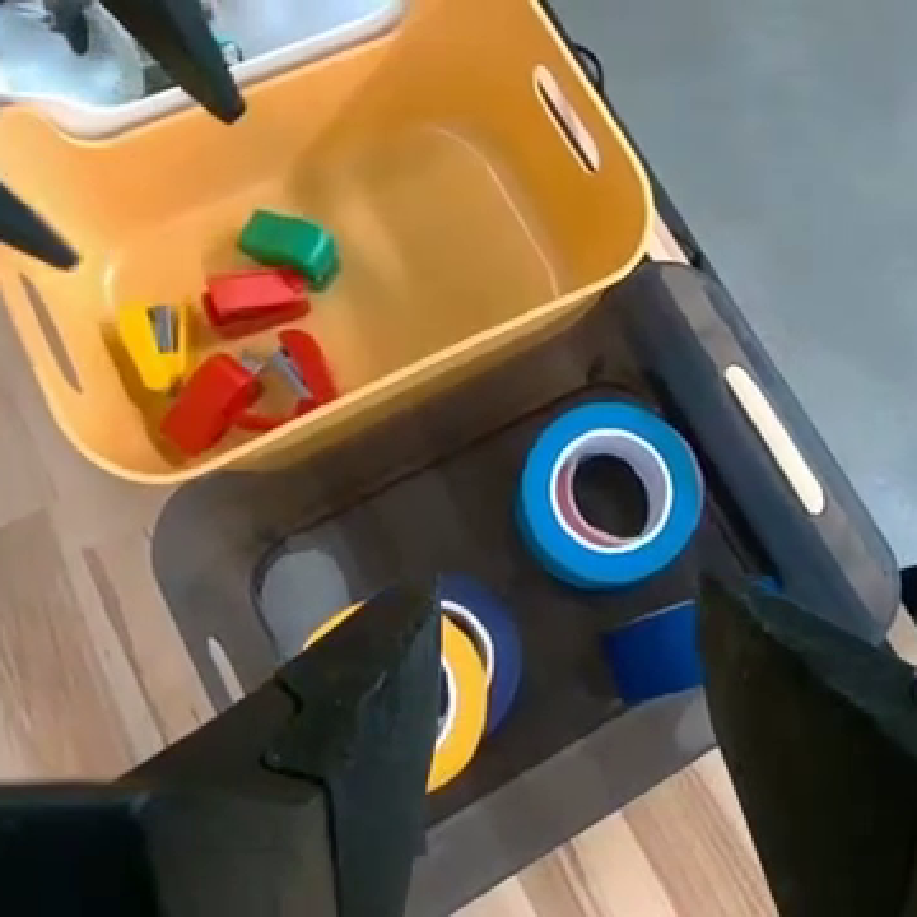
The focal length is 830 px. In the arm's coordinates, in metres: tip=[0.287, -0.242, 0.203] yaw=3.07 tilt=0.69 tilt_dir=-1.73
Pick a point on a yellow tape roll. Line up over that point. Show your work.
Yellow tape roll: pixel (462, 729)
Spot straight below the gripper: (494, 678)
Gap right in the image ~ -0.011 m
Gap up in the image ~ -0.017 m
Image right, in the arm's axes = (cos(yaw), sin(yaw)) = (cos(3.07), sin(3.07)) = (-0.997, 0.072)
Image up, in the arm's axes = (-sin(yaw), cos(yaw)) = (-0.072, -0.997)
Move = gap right * image right + gap up * image up = -0.011 * (-0.997, 0.072) + (-0.017) * (-0.072, -0.997) = (0.012, 0.016) m
New position = tip + move = (0.287, -0.242) + (0.012, 0.016) = (0.299, -0.226) m
Distance to move = sqrt(0.012**2 + 0.016**2) = 0.02000 m
Lined up to begin with (within 0.02 m)? 0.02000 >= 0.02, so no
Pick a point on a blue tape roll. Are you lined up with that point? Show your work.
Blue tape roll: pixel (607, 429)
Spot straight below the gripper: (494, 678)
Gap right in the image ~ 0.037 m
Gap up in the image ~ 0.082 m
Image right, in the arm's axes = (cos(yaw), sin(yaw)) = (cos(3.07), sin(3.07)) = (-0.997, 0.072)
Image up, in the arm's axes = (-sin(yaw), cos(yaw)) = (-0.072, -0.997)
Move = gap right * image right + gap up * image up = 0.037 * (-0.997, 0.072) + 0.082 * (-0.072, -0.997) = (-0.043, -0.079) m
New position = tip + move = (0.287, -0.242) + (-0.043, -0.079) = (0.244, -0.321) m
Distance to move = sqrt((-0.043)**2 + (-0.079)**2) = 0.090 m
Lined up (within 0.02 m)? 0.090 >= 0.02, so no
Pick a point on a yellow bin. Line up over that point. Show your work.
Yellow bin: pixel (431, 141)
Spot straight below the gripper: (494, 678)
Gap right in the image ~ -0.027 m
Gap up in the image ~ 0.228 m
Image right, in the arm's axes = (cos(yaw), sin(yaw)) = (cos(3.07), sin(3.07)) = (-0.997, 0.072)
Image up, in the arm's axes = (-sin(yaw), cos(yaw)) = (-0.072, -0.997)
Move = gap right * image right + gap up * image up = -0.027 * (-0.997, 0.072) + 0.228 * (-0.072, -0.997) = (0.011, -0.229) m
New position = tip + move = (0.287, -0.242) + (0.011, -0.229) = (0.298, -0.471) m
Distance to move = sqrt(0.011**2 + (-0.229)**2) = 0.229 m
Lined up to begin with (within 0.02 m)? 0.229 >= 0.02, so no
